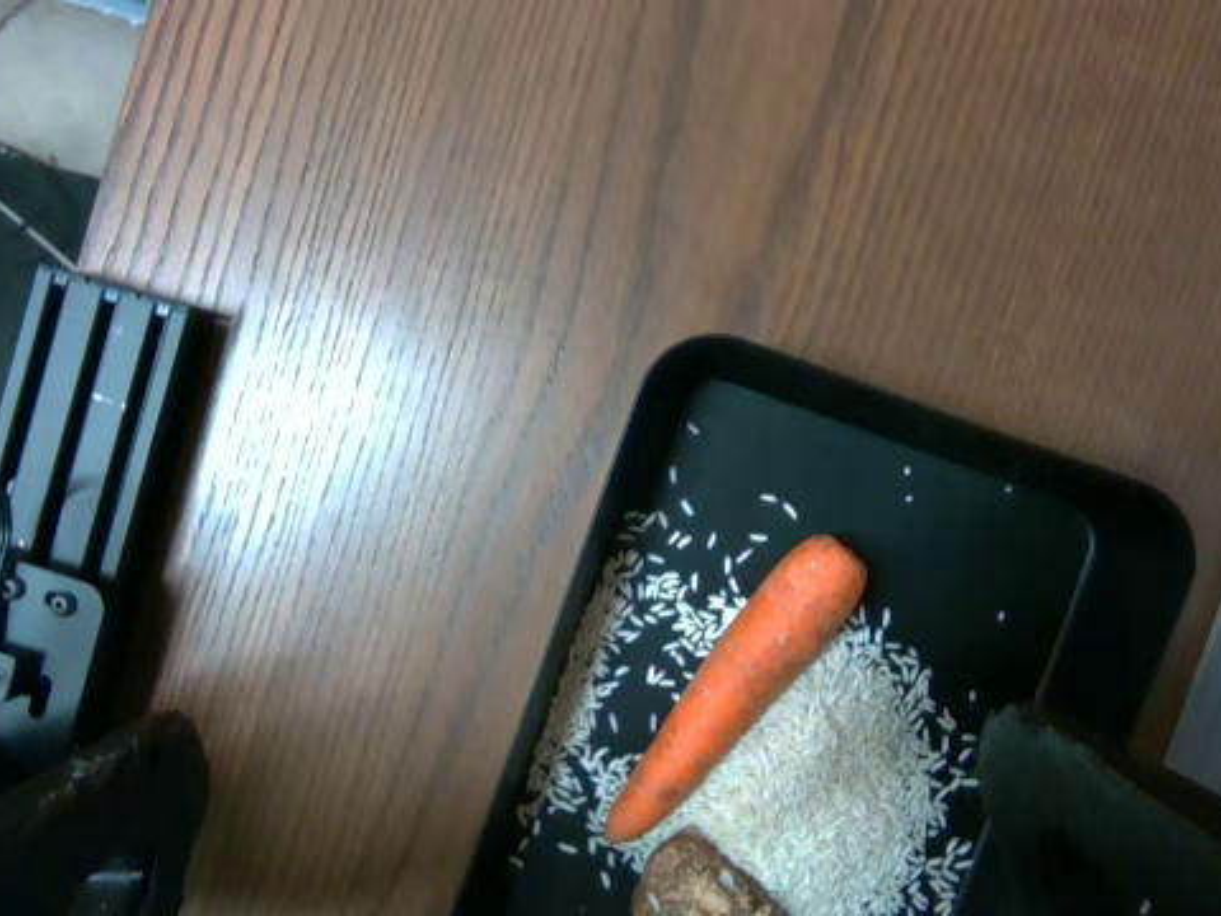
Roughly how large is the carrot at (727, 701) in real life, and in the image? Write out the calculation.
Real size ≈ 13.3 cm
Edges: (623, 840), (845, 548)
Apparent size = sqrt((845 - 623)^2 + (840 - 548)^2) = 367 px
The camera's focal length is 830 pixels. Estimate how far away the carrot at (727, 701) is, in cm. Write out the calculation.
Distance = focal length * real size / apparent size = 830 * 13.3 / 367 = 30.1 cm
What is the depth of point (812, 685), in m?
0.299
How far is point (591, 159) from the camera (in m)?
0.306
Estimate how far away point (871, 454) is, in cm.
30.0
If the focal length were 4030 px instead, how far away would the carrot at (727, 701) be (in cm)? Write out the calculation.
Distance = focal length * real size / apparent size = 4030 * 13.3 / 367 = 146.0 cm
